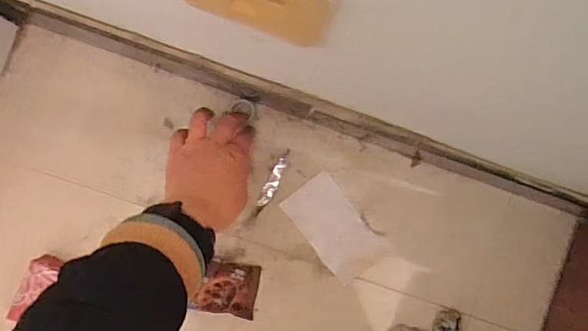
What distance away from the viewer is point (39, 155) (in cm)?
52.2

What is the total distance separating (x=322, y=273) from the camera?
53.6cm

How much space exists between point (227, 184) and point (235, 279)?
155mm

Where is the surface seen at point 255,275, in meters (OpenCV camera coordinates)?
(-0.044, 0.129, 0.534)

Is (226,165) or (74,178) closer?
(226,165)

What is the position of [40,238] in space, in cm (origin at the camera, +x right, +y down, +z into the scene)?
(-28.6, 8.2, 51.6)

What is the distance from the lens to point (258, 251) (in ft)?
1.757

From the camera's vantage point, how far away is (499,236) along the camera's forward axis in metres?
0.552

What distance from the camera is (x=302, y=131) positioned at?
534 millimetres

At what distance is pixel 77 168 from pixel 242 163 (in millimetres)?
218

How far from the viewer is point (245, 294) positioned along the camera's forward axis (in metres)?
0.527

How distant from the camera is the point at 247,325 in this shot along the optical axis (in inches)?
20.99

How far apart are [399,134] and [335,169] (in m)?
0.116

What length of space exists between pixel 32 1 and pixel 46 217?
233mm

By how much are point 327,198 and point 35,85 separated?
359 mm

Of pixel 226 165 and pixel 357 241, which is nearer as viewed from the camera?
pixel 226 165

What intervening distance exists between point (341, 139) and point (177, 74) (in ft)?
0.670

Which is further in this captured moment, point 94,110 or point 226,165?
point 94,110

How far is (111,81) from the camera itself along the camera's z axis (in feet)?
1.730

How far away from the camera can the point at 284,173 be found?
1.754ft

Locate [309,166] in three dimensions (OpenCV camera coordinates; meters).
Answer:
(0.018, 0.001, 0.536)
